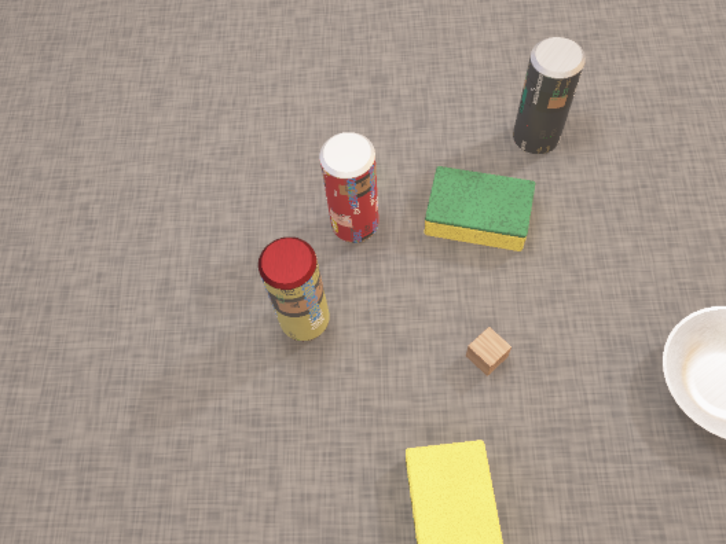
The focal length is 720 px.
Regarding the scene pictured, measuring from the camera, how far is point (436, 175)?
786 mm

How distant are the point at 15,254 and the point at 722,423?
75.9 centimetres

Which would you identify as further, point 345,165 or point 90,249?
point 90,249

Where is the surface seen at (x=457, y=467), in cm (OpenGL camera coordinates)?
(8.5, -17.7, -64.8)

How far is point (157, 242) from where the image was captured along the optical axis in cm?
80.7

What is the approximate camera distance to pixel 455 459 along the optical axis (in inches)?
25.65

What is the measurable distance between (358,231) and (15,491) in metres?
0.431

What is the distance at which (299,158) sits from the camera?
2.783 feet

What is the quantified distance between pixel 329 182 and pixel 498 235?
7.52 inches

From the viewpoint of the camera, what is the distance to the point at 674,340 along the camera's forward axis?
70.0 centimetres

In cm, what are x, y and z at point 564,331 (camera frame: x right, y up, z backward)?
(20.4, -6.1, -73.7)

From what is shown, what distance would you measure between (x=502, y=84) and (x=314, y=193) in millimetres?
268

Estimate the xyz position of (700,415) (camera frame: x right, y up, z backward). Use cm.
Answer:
(31.4, -13.4, -68.0)

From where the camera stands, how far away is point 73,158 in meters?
0.865

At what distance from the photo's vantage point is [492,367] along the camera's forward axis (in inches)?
27.77

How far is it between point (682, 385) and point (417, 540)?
11.66 inches

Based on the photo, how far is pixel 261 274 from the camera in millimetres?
634

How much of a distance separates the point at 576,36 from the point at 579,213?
0.256 m

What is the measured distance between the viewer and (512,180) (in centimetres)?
77.8
